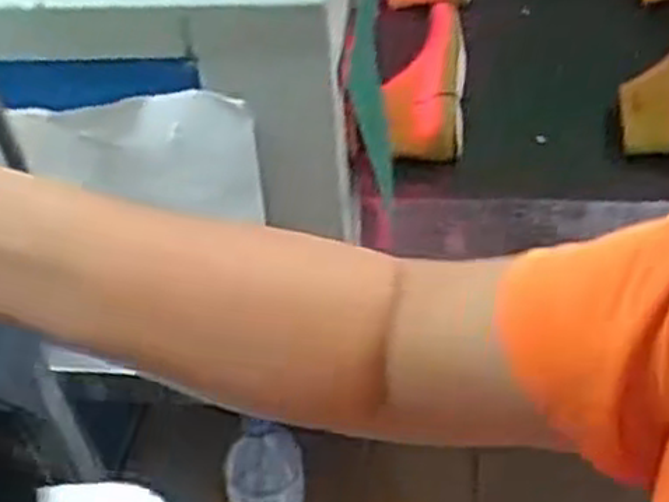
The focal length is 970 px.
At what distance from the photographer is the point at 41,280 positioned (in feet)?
1.091

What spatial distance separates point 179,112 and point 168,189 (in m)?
0.084

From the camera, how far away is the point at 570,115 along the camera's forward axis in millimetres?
1126

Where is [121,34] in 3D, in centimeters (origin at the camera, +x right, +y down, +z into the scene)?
(-16.0, -16.3, 71.7)

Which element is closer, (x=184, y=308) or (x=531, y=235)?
(x=184, y=308)

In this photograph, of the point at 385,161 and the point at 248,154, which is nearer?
the point at 248,154

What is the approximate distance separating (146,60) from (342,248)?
0.347 meters

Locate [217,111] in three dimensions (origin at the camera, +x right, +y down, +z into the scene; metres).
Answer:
(-0.092, -0.110, 0.758)

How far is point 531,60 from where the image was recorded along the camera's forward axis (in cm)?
116.2

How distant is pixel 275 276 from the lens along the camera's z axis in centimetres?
40.6

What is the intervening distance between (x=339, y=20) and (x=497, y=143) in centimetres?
43.5

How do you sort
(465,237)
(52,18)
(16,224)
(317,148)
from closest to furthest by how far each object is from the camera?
(16,224), (52,18), (317,148), (465,237)

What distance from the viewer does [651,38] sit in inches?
46.43

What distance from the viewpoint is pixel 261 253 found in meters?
0.405

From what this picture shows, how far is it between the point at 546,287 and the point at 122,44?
45.3cm

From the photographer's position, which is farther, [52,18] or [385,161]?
[385,161]

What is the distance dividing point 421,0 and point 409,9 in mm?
23

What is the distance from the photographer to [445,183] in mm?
1073

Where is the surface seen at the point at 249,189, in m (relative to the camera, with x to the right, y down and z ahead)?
(-0.072, -0.053, 0.826)

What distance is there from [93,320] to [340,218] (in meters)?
0.494

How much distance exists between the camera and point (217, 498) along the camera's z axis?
1.181m

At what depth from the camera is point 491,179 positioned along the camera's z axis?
1089 millimetres

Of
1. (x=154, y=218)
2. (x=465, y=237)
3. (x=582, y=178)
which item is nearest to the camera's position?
(x=154, y=218)
